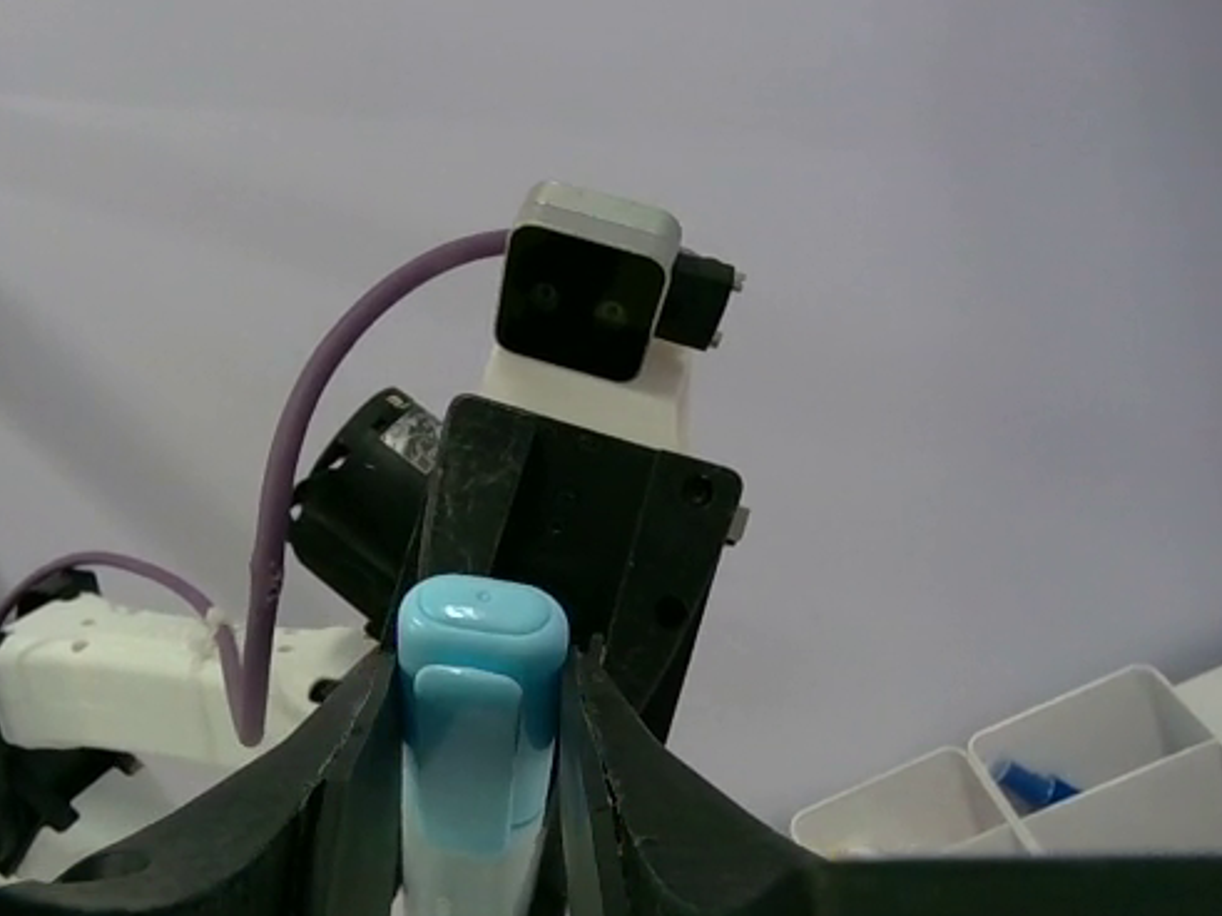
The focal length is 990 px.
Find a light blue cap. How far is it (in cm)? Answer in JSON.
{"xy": [481, 643], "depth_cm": 13.0}
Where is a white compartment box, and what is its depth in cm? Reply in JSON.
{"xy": [1195, 800], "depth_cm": 44.4}
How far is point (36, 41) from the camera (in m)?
0.656
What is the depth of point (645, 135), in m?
0.631
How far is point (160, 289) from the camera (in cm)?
69.1
